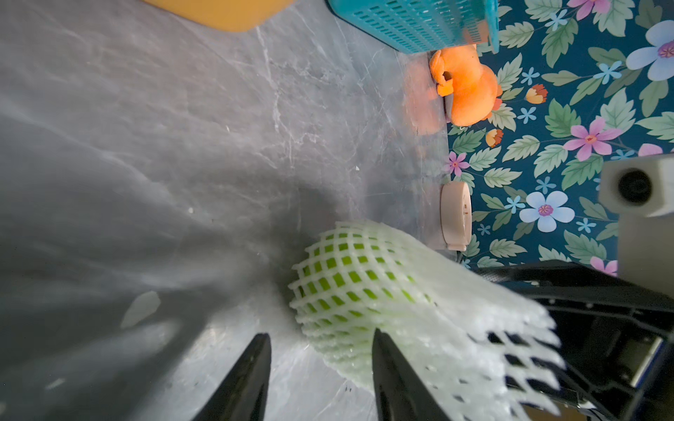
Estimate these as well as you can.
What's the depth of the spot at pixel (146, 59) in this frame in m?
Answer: Maybe 0.091 meters.
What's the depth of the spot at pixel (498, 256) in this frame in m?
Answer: Maybe 0.629 meters.
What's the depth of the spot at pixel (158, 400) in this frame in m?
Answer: Maybe 0.089 meters.
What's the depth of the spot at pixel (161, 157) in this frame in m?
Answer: Maybe 0.094 meters.
